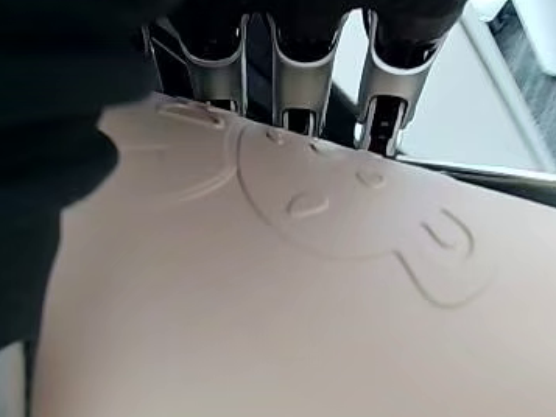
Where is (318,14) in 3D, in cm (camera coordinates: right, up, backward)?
(0.7, 3.3, -8.6)

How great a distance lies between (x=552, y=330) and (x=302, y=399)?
0.048 m

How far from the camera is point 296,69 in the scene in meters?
0.124

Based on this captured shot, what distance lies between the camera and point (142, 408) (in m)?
0.084

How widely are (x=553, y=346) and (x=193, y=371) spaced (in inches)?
2.58

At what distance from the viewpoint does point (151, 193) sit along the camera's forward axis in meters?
0.095

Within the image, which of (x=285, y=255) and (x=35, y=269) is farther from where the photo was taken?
(x=285, y=255)

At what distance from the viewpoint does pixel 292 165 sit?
104 millimetres

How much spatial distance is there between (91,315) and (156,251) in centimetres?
1.6

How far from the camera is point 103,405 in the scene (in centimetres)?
8.4

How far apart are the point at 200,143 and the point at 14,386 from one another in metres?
0.056

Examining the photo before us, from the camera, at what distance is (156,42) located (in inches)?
6.00

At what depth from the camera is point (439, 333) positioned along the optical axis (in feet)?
0.298

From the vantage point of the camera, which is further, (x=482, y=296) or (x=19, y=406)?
(x=482, y=296)

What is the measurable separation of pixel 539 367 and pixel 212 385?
0.059m

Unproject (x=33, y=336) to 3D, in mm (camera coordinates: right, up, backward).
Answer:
(-35, -19, -69)

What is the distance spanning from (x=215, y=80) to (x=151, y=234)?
0.163ft

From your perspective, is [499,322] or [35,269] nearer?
[35,269]

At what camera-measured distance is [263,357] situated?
0.086 meters

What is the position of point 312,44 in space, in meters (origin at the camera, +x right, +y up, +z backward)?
(0.007, 0.036, -0.109)

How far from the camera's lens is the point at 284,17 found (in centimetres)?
8.7
